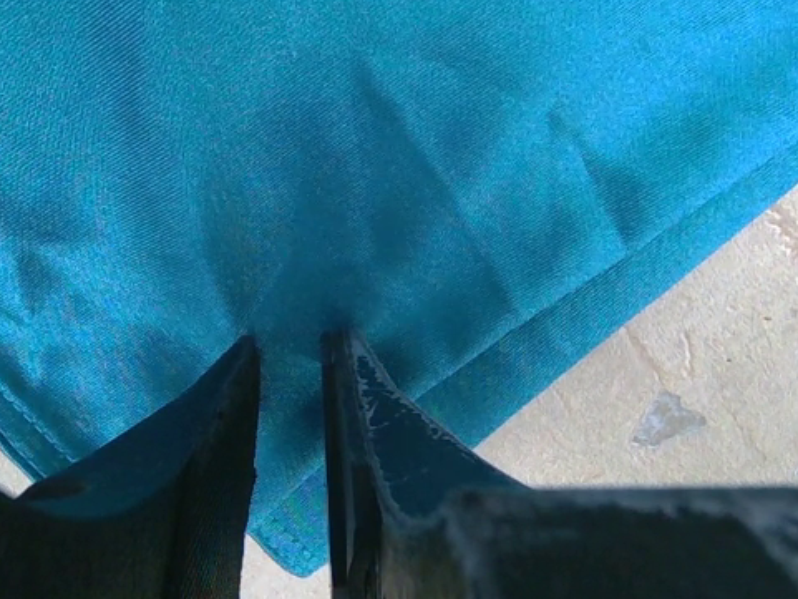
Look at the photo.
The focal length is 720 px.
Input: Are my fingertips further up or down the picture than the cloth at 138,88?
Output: In the picture, the fingertips appear further down.
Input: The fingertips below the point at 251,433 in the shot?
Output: No.
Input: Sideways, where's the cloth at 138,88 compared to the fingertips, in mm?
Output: Maybe 27 millimetres to the left.
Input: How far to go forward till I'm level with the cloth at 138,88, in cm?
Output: About 1.9 centimetres along the axis.
